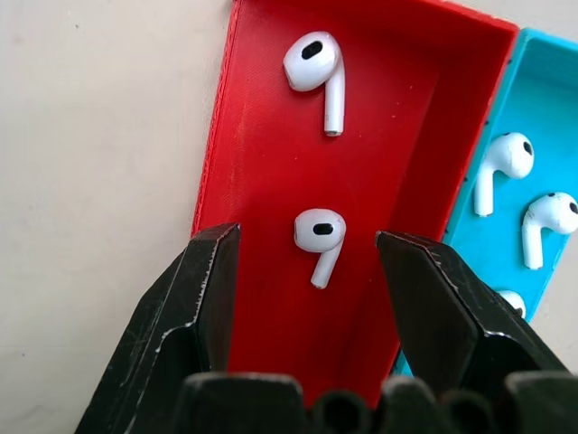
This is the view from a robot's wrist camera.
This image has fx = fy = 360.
The straight-line distance between the tray seen at (x=396, y=136) and pixel (x=257, y=89) is 5.0 centimetres.
The z-distance from the camera to pixel (x=257, y=89) is 11.3 centimetres.
The distance between the lens and pixel (x=130, y=352) is 5.9 centimetres.
